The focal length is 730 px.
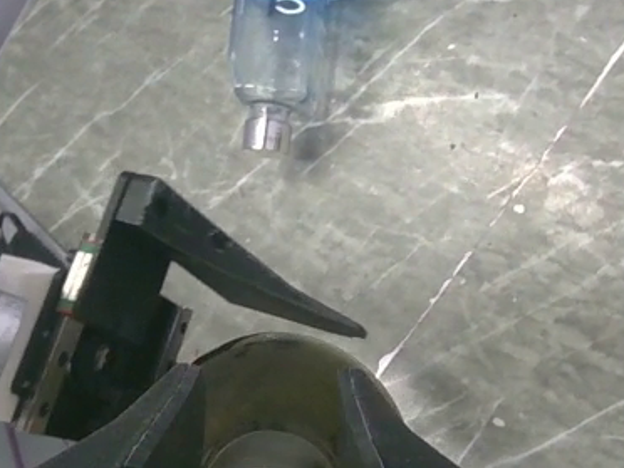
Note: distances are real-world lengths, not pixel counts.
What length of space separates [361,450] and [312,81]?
45.1 centimetres

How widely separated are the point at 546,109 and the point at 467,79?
60 millimetres

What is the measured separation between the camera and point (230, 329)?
0.576m

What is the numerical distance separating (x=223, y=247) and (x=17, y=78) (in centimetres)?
51.1

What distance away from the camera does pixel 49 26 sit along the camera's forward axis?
71.1 centimetres

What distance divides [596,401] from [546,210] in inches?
5.01

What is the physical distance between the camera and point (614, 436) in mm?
448

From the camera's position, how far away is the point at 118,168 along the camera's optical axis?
649 mm

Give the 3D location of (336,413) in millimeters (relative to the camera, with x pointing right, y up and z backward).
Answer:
(4, -33, -132)

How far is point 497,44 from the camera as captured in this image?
1.694ft

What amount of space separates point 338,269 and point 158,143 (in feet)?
0.668

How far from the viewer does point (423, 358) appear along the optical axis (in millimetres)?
507

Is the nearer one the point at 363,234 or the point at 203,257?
the point at 203,257

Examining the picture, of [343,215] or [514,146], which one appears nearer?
[514,146]

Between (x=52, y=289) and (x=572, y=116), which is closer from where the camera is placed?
(x=52, y=289)

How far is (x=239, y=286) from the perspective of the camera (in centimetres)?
31.3

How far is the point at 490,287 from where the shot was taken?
1.622 feet

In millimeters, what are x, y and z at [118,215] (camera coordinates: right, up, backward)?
(-74, 7, -279)

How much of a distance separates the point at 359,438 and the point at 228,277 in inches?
8.37

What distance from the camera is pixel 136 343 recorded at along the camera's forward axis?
30.3 centimetres

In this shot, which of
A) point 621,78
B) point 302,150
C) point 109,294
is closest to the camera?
point 109,294

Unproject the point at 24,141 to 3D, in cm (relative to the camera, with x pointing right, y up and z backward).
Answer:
(-27.9, 8.8, -70.5)

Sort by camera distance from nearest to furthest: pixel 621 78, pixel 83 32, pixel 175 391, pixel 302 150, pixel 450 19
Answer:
pixel 175 391 → pixel 621 78 → pixel 450 19 → pixel 302 150 → pixel 83 32
